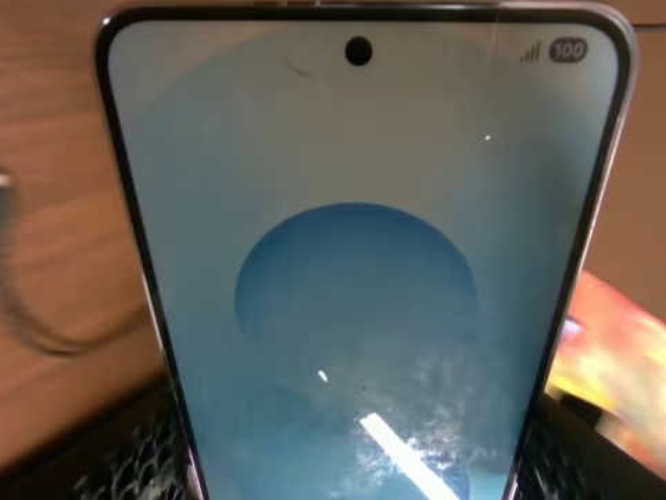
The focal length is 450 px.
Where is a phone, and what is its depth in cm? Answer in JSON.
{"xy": [364, 146], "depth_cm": 6.3}
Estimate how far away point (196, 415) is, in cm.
8.6
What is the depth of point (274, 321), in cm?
7.6
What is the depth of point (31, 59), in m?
0.161
